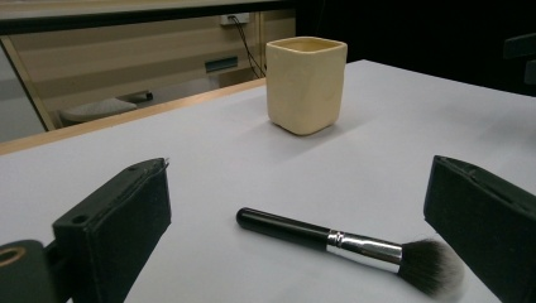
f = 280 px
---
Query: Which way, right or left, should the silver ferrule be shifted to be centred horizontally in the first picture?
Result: left
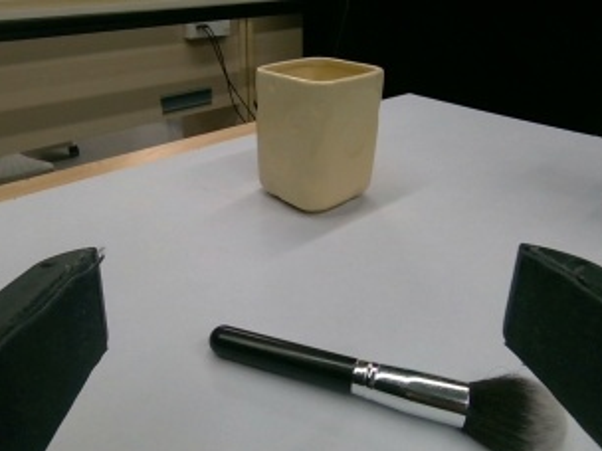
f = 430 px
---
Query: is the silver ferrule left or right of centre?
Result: right
